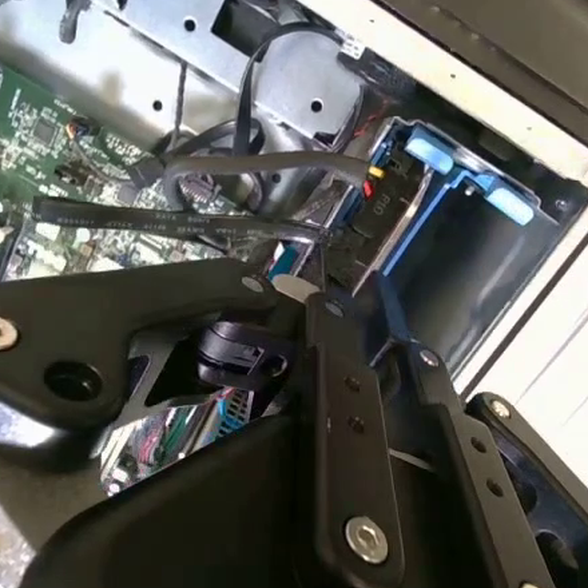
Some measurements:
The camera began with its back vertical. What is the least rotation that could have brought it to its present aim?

71 deg.

